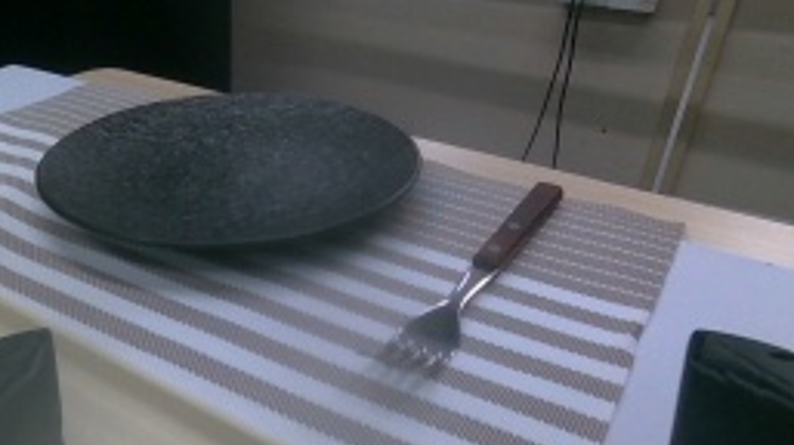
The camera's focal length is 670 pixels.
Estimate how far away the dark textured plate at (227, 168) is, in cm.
35.3
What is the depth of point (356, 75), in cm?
156.7
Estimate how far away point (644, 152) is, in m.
1.356
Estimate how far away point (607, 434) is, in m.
0.227
